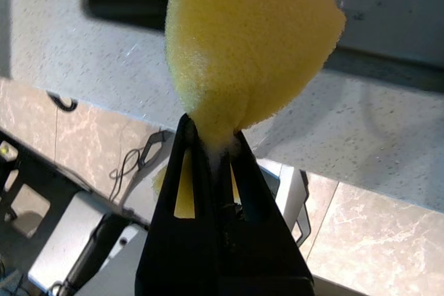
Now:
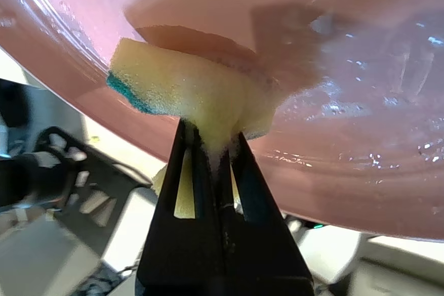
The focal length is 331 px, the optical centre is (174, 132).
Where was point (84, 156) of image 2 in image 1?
[15, 153]
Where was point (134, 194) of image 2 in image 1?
[75, 200]
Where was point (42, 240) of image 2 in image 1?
out of view
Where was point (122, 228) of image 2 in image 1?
[55, 238]
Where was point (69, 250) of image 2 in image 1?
out of view
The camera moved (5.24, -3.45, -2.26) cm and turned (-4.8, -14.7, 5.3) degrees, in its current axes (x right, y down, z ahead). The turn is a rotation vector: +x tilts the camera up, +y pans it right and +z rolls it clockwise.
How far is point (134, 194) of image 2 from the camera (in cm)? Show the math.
Same point in image 1: (75, 200)
Lens distortion: small
With the camera's turn undone = (75, 200) rotated by (4.8, 14.7, -5.3) degrees = (168, 174)
Disparity in x = 168 - 134 = 34 px
Pixels from centre = 168 - 174 = -6 px
Depth = (focal length * move right - pixels from centre * move ahead) / disparity = (331 * 5.24 - (-6) * (-2.26)) / 34 = (1734.44 - 13.56) / 34 = 1720.88 / 34 = 50.6 cm
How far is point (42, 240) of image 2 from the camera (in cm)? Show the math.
Same point in image 1: out of view, so can't triangulate
Depth ~ 204.5 cm
